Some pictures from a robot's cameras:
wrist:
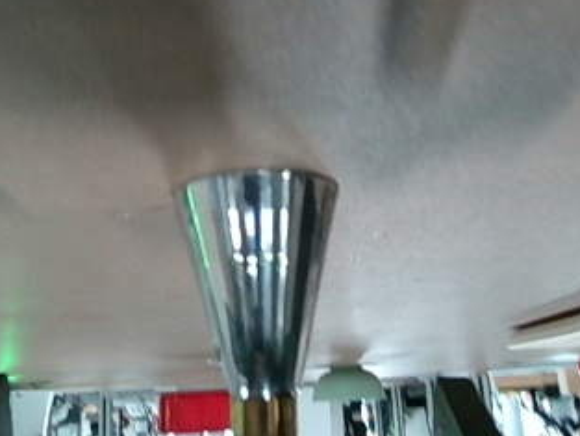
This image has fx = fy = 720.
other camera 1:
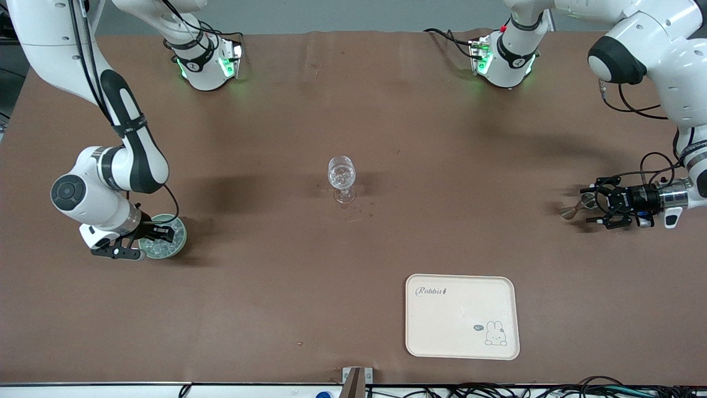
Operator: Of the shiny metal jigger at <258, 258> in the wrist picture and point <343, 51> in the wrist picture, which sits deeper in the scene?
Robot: Of the two, the shiny metal jigger at <258, 258> in the wrist picture and point <343, 51> in the wrist picture, the farther is the shiny metal jigger at <258, 258> in the wrist picture.
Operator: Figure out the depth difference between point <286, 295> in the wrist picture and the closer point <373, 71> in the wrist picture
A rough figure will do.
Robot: Behind point <373, 71> in the wrist picture, at a greater camera distance, sits point <286, 295> in the wrist picture, by 2 inches.
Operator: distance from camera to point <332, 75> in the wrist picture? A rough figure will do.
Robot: From where the picture was taken, point <332, 75> in the wrist picture is about 4 inches away.
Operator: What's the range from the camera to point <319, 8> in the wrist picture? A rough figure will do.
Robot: The distance between the lens and point <319, 8> in the wrist picture is 4 inches.
